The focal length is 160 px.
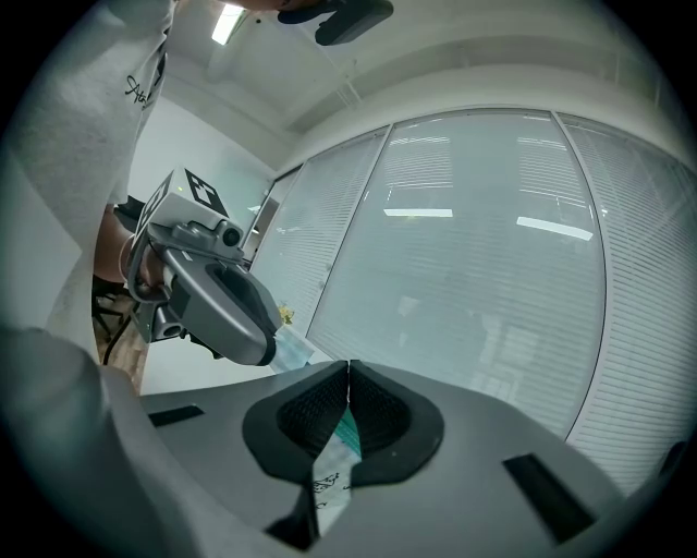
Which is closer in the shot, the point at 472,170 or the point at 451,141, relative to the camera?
the point at 472,170

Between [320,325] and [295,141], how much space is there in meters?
3.133

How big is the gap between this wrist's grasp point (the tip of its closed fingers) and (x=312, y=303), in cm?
73.1

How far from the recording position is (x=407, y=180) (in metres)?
0.701

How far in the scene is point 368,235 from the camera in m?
0.742

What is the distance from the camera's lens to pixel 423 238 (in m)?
0.586

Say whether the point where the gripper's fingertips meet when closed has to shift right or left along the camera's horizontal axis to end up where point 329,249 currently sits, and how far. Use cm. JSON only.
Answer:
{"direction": "left", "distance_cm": 10.1}

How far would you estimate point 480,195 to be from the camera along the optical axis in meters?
0.482

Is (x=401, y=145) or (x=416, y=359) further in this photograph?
(x=401, y=145)

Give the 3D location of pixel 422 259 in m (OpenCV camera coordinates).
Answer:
(0.264, -0.076, 0.567)

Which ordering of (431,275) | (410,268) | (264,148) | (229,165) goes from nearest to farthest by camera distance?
(431,275) → (410,268) → (229,165) → (264,148)

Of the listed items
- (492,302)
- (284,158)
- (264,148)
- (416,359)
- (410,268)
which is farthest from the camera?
(284,158)

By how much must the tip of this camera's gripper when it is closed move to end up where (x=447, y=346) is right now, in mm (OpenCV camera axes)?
(306, 147, 336)

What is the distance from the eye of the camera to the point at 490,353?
36.1 centimetres

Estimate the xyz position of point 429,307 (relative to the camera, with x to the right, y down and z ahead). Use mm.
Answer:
(265, 89, 508)

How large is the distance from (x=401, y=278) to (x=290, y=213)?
1179 millimetres

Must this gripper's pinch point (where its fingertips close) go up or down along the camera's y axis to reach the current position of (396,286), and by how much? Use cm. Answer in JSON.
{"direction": "up", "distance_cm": 3.4}

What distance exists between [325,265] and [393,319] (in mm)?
454

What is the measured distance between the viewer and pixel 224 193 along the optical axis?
1715 mm

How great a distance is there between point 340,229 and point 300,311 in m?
0.491

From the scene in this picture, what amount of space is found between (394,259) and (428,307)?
0.227 meters

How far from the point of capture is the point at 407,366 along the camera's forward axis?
1.607 ft

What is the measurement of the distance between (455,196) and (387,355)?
0.664 m

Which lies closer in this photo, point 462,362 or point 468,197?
point 462,362

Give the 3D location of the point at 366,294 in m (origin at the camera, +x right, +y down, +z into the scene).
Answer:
(0.069, 0.057, 0.661)

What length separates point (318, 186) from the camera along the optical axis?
3.909 ft

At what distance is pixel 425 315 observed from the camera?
510mm
